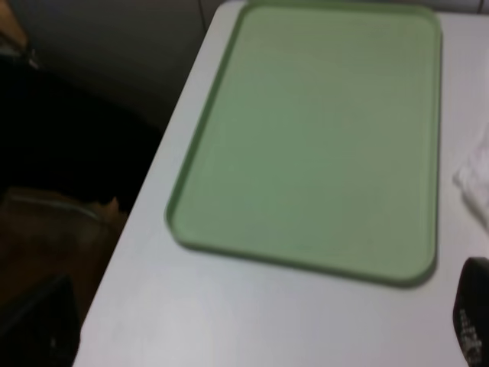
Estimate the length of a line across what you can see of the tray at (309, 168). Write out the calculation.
True size ≈ 23.3 cm
Edge pixels: (193, 137), (437, 146)
Apparent size = √((437 - 193)² + (146 - 137)²) = 244 px
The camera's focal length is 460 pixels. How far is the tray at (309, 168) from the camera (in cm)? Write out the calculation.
Distance = focal length · true size / apparent size = 460 · 23.3 / 244 = 43.9 cm
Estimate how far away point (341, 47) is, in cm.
52.9
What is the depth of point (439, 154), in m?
0.432
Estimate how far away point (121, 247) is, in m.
0.423
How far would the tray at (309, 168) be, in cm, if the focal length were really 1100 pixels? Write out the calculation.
Distance = focal length · true size / apparent size = 1100 · 23.3 / 244 = 105.0 cm
